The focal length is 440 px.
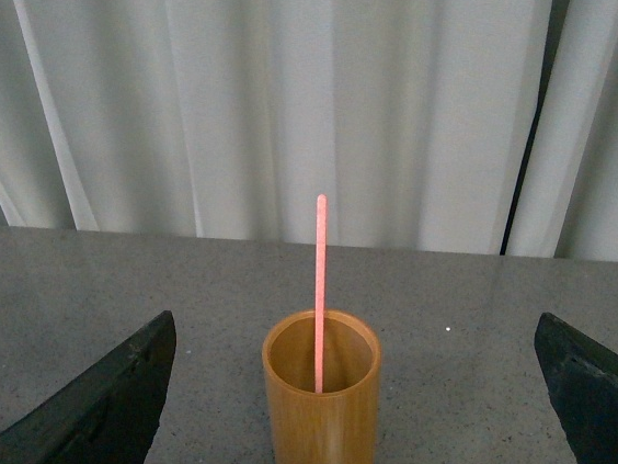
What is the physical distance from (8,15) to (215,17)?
11.81 inches

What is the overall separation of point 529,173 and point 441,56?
19.8 cm

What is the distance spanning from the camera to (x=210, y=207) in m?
0.645

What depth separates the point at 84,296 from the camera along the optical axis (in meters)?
0.555

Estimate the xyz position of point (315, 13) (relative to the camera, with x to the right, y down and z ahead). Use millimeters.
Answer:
(7, -244, 482)

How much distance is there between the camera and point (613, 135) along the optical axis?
0.535 m

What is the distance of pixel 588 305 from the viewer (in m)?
0.520

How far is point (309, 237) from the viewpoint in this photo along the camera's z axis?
0.650 metres

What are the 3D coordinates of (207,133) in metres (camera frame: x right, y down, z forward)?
(-0.134, -0.131, 0.576)

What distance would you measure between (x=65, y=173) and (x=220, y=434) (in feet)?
1.513

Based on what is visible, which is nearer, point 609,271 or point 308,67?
point 308,67

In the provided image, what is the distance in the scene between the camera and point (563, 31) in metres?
0.480

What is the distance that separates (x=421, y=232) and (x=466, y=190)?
0.088 meters

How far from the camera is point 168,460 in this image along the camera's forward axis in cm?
36.2

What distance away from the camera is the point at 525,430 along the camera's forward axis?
0.377 metres

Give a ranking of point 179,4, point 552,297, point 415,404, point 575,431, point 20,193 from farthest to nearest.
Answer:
point 20,193
point 552,297
point 179,4
point 415,404
point 575,431

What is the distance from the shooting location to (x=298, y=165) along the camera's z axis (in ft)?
1.936

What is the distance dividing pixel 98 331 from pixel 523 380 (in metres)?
0.458

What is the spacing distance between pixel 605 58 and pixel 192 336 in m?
0.551

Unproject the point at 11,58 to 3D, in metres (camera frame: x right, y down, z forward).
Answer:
(-0.408, -0.237, 0.591)

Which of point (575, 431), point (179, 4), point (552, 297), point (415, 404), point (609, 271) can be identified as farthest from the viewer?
point (609, 271)

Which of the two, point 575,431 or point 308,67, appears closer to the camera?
point 575,431

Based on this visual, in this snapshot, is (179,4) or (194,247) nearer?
(179,4)
